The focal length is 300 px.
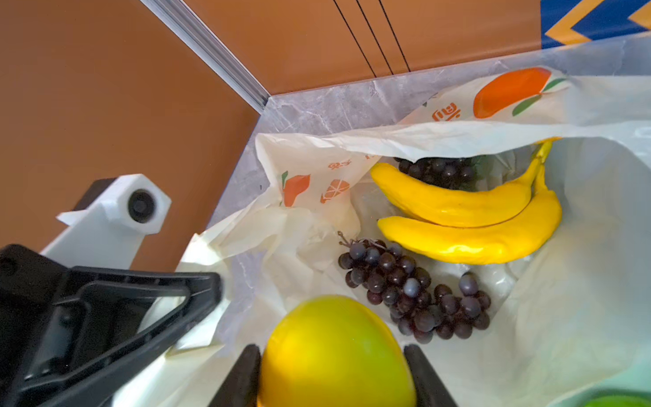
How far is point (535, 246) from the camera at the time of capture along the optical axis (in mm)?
273

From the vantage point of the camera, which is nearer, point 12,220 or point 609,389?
point 609,389

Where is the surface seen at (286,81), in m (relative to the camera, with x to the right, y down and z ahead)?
(-0.092, -0.273, 0.704)

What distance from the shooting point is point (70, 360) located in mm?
134

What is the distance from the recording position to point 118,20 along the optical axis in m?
0.557

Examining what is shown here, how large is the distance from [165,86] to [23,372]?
61.9 centimetres

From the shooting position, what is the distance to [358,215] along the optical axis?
1.376ft

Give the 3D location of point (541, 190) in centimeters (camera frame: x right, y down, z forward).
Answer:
(21.6, -1.3, 28.8)

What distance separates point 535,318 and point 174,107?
69.8cm

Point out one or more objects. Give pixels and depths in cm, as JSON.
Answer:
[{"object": "red-yellow mango", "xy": [334, 383], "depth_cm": 7.0}]

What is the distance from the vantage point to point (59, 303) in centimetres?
14.2

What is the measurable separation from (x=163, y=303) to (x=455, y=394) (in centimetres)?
25.4

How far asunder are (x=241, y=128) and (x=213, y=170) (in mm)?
128

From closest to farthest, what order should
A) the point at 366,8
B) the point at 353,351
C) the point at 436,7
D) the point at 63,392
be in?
the point at 353,351 → the point at 63,392 → the point at 436,7 → the point at 366,8

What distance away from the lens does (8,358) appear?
0.131 meters

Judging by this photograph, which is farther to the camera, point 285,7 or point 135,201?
point 285,7

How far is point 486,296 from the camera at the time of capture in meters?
0.296

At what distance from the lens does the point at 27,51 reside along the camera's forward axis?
0.477 m
